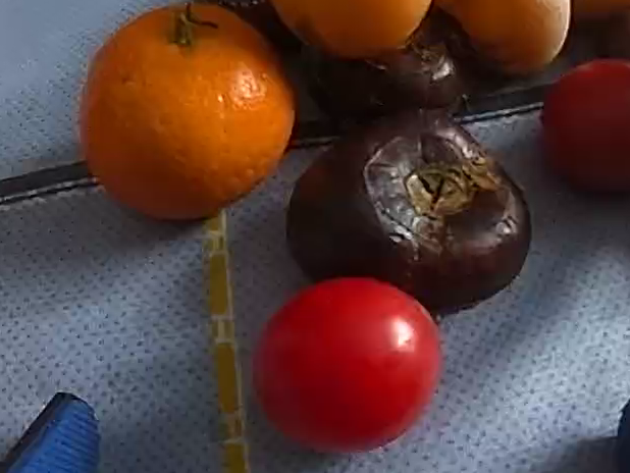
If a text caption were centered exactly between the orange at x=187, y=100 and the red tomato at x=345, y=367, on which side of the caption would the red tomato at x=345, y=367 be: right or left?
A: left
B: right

B

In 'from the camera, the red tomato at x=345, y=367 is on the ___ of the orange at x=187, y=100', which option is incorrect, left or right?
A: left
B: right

A

